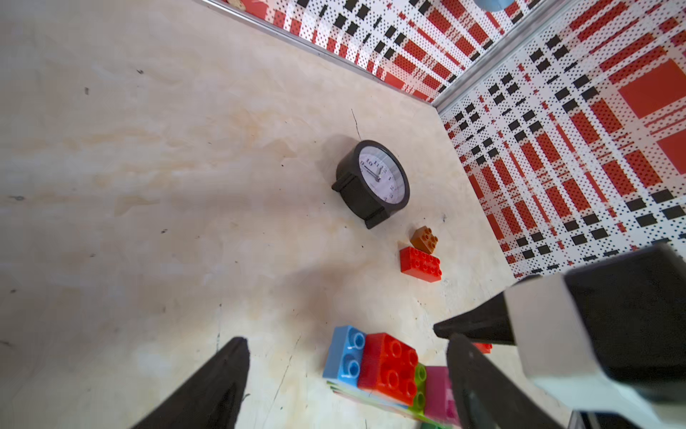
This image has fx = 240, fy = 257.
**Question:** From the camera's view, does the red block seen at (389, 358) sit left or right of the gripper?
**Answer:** right

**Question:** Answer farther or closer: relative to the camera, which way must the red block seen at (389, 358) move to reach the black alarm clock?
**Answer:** farther

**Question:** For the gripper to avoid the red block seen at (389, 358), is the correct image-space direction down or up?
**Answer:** up

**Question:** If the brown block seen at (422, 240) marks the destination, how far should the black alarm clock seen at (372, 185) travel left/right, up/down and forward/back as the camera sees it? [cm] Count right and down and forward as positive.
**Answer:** 7.9, 7.4, 3.4

